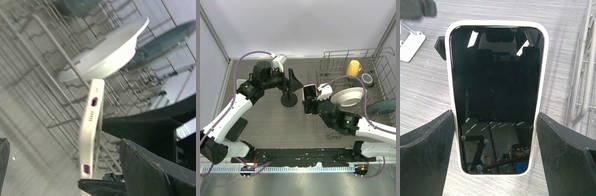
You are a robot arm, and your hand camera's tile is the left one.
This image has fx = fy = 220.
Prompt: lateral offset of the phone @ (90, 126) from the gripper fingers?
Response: About 2.1 centimetres to the right, I think.

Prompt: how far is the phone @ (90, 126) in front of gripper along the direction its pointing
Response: Estimated 1.8 centimetres.

